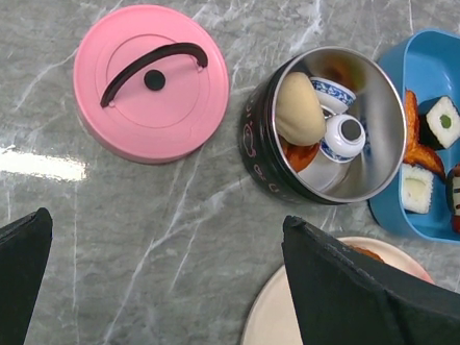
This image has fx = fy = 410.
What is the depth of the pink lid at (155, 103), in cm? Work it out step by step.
Actual size ~ 12.1 cm
Opposite edges: (132, 7), (170, 160)
Apparent size = sqrt((170 - 132)**2 + (160 - 7)**2) = 158 px
Depth = focal length * actual size / apparent size = 410 * 12.1 / 158 = 31.4 cm
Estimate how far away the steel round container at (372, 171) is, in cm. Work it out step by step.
Actual size ~ 12.8 cm
Opposite edges: (239, 125), (405, 125)
Apparent size = 405 - 239 = 166 px
Depth = focal length * actual size / apparent size = 410 * 12.8 / 166 = 31.6 cm
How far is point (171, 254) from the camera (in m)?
0.320
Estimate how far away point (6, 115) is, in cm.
29.8
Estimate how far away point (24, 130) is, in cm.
30.1
